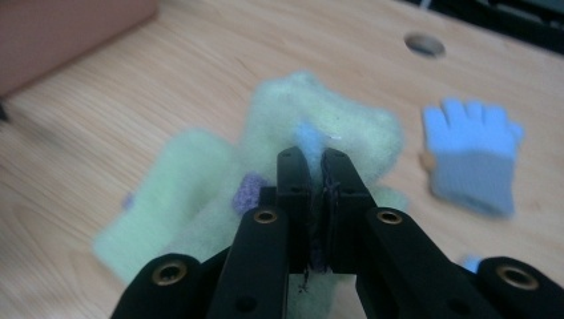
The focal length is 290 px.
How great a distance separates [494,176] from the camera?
0.745ft

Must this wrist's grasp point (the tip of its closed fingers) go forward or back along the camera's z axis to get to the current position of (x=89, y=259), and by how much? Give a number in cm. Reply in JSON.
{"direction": "forward", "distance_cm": 7.3}

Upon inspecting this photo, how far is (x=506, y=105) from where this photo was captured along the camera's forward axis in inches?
11.81

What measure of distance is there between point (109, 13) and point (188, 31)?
0.08 m

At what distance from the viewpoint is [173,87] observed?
0.919 feet

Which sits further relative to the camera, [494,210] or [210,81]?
[210,81]

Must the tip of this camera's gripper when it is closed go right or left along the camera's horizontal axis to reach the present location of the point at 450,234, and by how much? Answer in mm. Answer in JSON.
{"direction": "right", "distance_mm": 116}

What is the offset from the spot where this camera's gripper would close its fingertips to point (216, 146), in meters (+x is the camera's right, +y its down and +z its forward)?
(-0.056, -0.015, 0.097)

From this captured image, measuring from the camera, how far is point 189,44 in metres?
0.32

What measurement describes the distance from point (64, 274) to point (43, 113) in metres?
0.15

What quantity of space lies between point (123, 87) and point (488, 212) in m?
0.33

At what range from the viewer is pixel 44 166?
221 millimetres

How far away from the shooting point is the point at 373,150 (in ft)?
0.29

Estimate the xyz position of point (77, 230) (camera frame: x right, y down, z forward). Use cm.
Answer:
(-13.8, 4.9, 19.5)

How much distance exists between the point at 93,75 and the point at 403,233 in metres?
0.32

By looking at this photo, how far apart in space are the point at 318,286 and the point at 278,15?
35.9 centimetres

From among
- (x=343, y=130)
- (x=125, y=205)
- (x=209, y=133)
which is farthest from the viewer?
(x=209, y=133)

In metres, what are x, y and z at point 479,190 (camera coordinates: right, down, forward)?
(0.149, 0.024, 0.216)

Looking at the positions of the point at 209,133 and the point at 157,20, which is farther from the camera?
the point at 157,20

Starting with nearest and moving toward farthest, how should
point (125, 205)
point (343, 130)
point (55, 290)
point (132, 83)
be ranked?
point (343, 130), point (55, 290), point (125, 205), point (132, 83)

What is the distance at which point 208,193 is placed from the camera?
190 millimetres

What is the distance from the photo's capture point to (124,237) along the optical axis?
0.18 m

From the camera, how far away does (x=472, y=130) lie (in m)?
0.26

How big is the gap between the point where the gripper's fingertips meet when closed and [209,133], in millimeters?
144

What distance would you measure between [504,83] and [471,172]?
0.17 metres

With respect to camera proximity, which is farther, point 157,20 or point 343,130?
point 157,20

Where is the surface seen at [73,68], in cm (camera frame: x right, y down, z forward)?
(-20.6, -9.0, 28.5)
